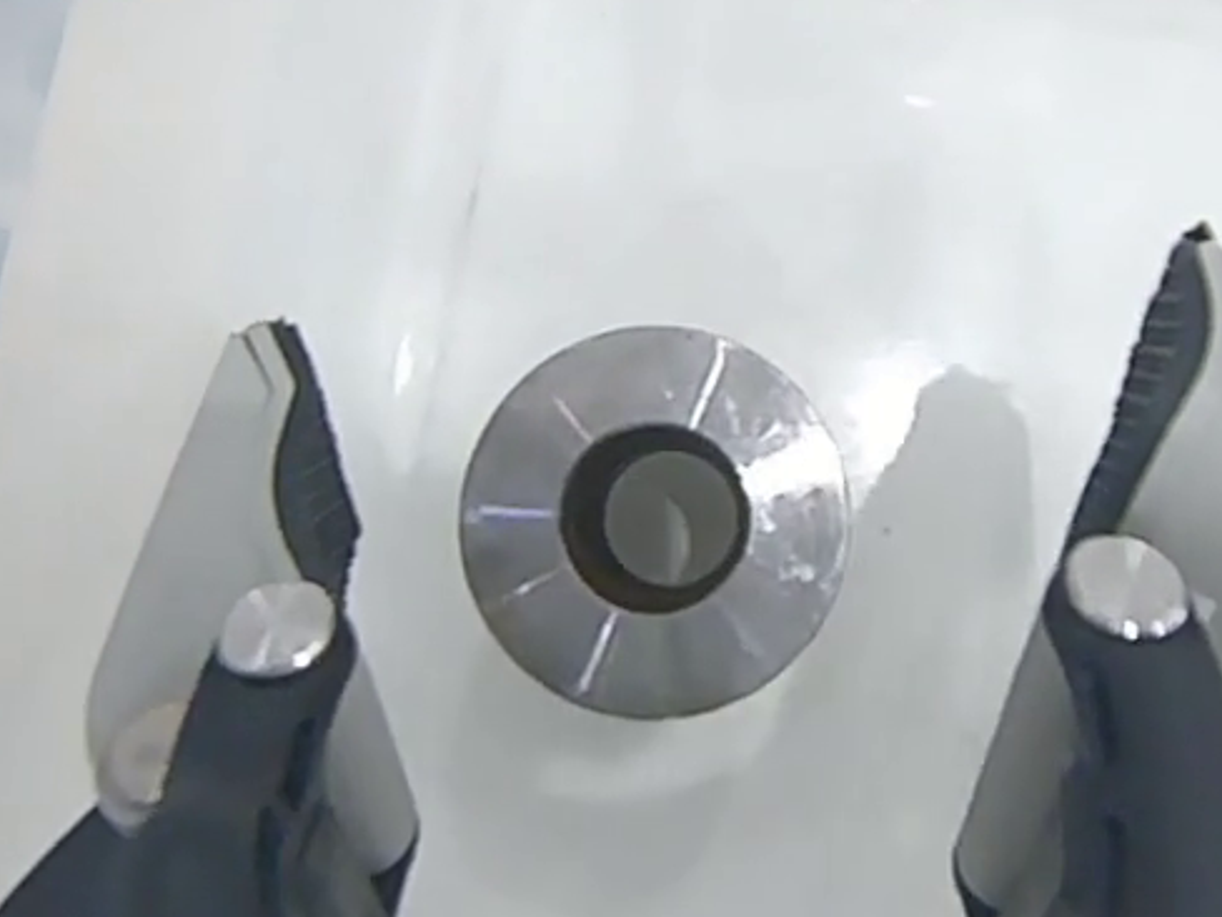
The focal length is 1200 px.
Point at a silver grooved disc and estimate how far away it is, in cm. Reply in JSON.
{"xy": [744, 432], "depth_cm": 11.7}
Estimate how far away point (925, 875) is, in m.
0.159
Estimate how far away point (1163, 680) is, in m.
0.081
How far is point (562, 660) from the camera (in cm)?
11.4
